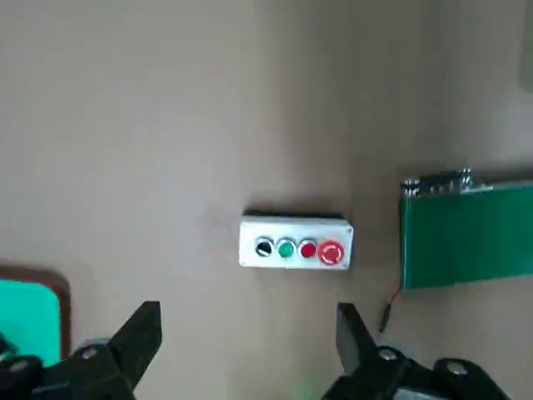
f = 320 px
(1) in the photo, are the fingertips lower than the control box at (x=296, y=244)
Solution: Yes.
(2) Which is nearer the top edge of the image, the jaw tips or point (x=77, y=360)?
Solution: The jaw tips are nearer the top of the image than point (x=77, y=360).
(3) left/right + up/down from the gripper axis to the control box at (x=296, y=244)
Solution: It's 1.8 in to the right and 2.0 in down in the gripper's frame.
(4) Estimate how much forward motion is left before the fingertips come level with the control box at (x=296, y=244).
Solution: It's 12.9 in.
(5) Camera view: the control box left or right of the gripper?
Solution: From what I can see, right.
